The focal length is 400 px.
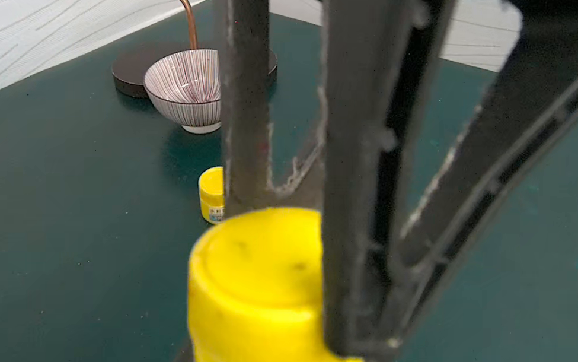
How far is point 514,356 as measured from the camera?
0.914ft

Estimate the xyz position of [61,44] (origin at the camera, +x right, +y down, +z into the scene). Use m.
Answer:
(-0.321, -0.182, 0.542)

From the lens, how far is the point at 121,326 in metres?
0.285

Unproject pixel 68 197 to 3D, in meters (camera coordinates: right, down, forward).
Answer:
(-0.200, 0.011, 0.366)

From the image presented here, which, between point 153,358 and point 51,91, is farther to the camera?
point 51,91

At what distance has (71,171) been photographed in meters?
0.389

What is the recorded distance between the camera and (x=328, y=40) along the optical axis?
5.8 centimetres

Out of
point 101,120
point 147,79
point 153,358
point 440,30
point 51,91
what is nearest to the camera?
point 440,30

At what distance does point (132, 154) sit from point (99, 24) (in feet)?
0.942

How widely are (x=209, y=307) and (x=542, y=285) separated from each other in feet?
1.064

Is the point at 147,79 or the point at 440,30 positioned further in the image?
the point at 147,79

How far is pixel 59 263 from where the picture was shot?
317mm

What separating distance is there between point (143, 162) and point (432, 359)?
0.977 feet

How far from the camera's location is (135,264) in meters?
0.319

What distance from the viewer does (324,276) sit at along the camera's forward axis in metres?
0.065

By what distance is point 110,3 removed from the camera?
1.901 feet

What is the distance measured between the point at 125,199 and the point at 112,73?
207 millimetres

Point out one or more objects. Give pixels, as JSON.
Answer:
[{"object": "striped bowl", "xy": [184, 91]}]
